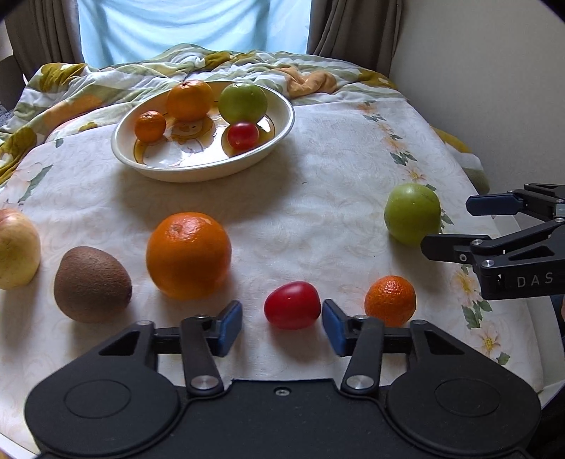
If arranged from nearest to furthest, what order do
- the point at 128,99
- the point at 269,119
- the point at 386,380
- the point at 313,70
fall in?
the point at 386,380
the point at 269,119
the point at 128,99
the point at 313,70

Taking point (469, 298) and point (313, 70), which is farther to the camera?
point (313, 70)

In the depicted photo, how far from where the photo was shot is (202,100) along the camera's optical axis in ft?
0.821

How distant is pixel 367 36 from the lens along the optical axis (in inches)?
38.07

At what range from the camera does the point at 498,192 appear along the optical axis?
58.8 cm

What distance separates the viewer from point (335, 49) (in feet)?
3.439

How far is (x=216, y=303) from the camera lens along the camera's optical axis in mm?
166

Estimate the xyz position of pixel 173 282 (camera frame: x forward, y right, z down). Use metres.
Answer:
(0.142, -0.063, 0.021)

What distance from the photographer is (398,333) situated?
0.298ft

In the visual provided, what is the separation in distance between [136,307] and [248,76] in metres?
0.873

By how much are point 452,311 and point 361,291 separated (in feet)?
0.266

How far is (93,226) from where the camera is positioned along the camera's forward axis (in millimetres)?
190

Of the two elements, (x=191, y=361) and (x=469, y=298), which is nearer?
(x=191, y=361)

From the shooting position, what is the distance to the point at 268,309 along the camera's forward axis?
15.3cm

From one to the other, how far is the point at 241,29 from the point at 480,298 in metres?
1.512

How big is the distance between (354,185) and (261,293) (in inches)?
5.42

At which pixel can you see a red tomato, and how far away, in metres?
(291, 305), 0.149 metres

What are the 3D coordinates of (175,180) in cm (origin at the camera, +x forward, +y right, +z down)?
(20.4, -9.0, -5.6)
